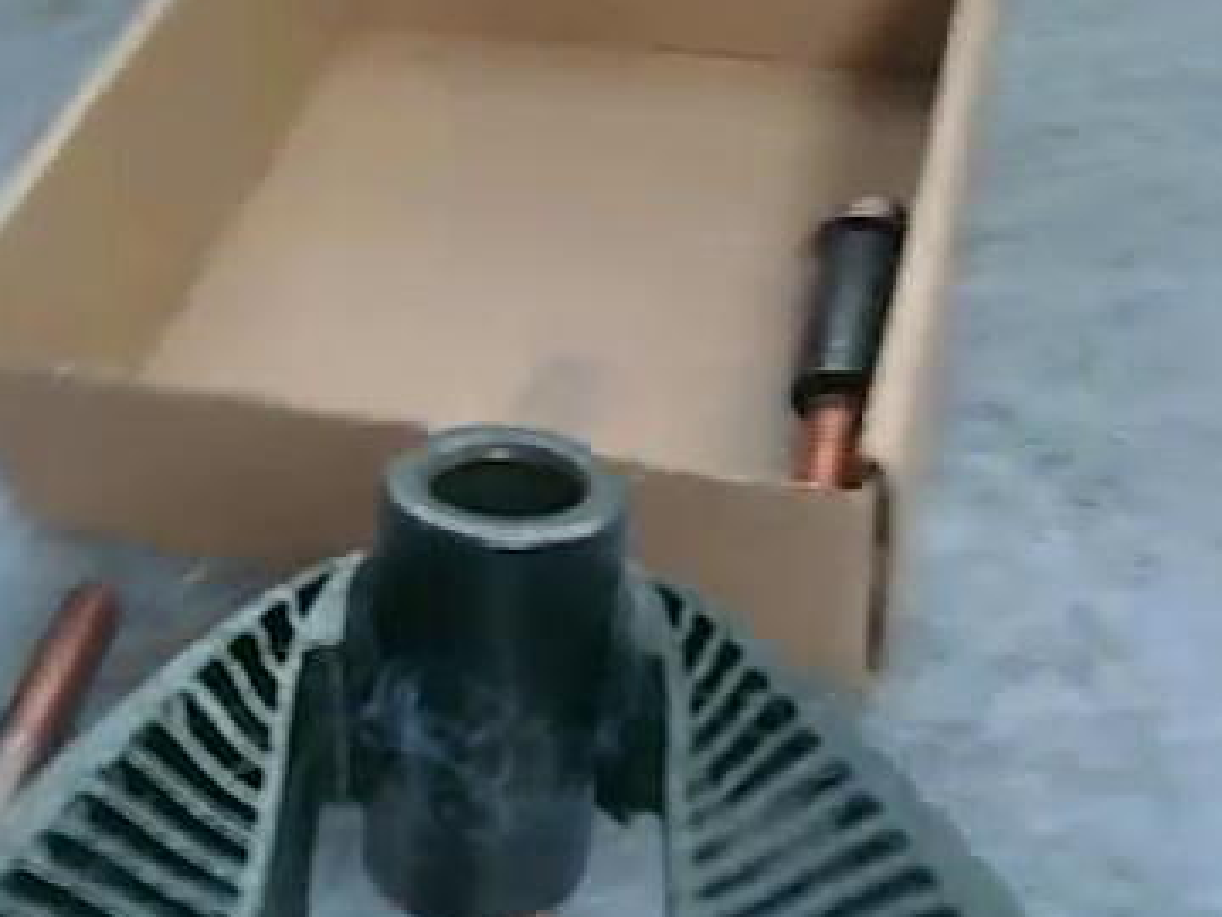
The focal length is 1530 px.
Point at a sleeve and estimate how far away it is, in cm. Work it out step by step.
Pixel: (497, 653)
Endpoints: (344, 677), (622, 677)
Apparent size = 622 - 344 = 278 px
Physical size ≈ 2.1 cm
Distance from the camera = focal length · physical size / apparent size = 1530 · 2.1 / 278 = 11.6 cm
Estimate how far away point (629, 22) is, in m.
0.342
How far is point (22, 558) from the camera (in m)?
0.269
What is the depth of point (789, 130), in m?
0.320
